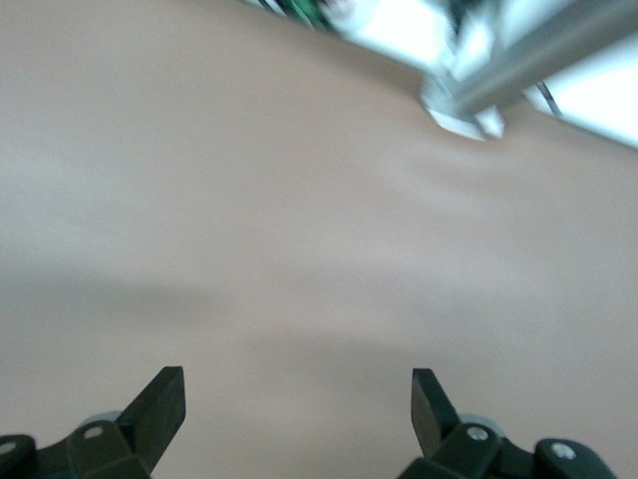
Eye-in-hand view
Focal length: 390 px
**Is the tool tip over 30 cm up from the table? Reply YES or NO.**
NO.

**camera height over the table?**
The camera is at 33.7 cm.

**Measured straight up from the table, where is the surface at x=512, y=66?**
It's 9.6 cm up.

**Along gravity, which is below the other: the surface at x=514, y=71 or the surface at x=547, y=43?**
The surface at x=514, y=71 is lower.

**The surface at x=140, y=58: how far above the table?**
Its height is 0.0 cm.

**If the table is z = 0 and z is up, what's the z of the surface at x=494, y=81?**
Its height is 7.5 cm.

